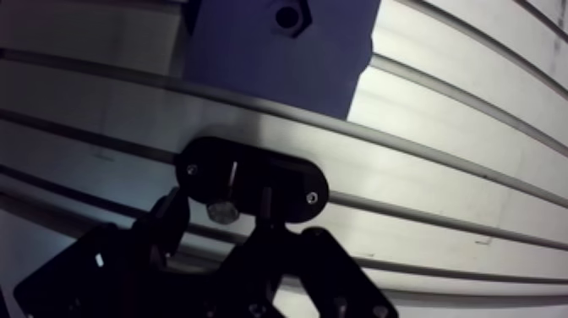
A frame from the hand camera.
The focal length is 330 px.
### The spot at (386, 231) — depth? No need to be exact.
0.24 m, roughly.

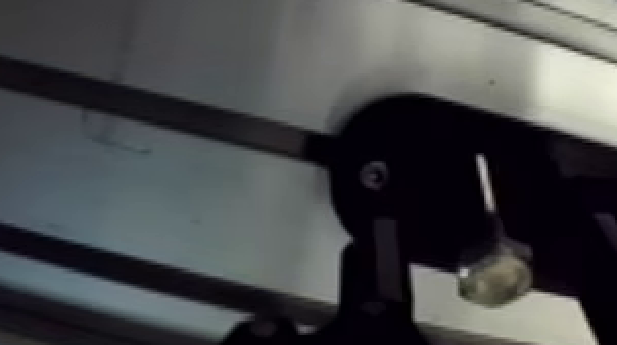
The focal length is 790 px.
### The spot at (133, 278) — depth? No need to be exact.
0.23 m, roughly.

